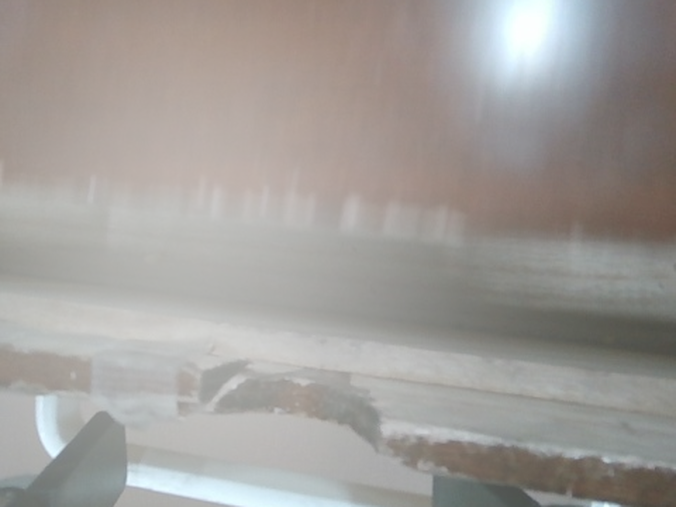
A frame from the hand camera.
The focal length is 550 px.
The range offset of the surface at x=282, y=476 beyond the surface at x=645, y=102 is 0.092 meters.
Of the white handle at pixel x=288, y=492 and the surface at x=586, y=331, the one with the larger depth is the white handle at pixel x=288, y=492.
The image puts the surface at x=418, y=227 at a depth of 0.089 meters.
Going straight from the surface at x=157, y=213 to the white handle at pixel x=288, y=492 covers 0.094 meters.
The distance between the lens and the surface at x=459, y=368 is 0.102 meters.
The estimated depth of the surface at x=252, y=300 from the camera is 0.155 meters.
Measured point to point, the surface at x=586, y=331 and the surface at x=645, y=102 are 0.075 meters apart.
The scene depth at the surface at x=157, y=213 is 0.154 meters.
